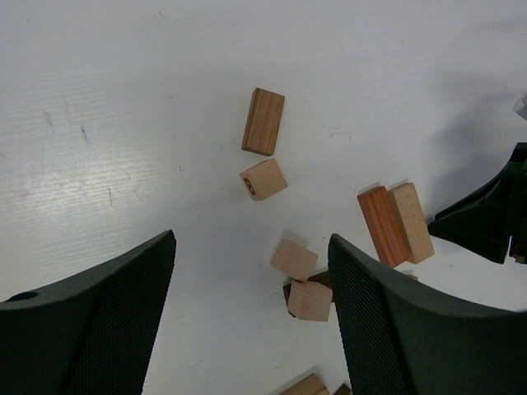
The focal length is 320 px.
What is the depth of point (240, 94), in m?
0.313
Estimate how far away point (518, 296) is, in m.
0.435
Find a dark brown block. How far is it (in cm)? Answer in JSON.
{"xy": [262, 127], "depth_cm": 30.6}
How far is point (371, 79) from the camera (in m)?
0.359
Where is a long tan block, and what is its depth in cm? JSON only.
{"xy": [405, 203], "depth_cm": 35.4}
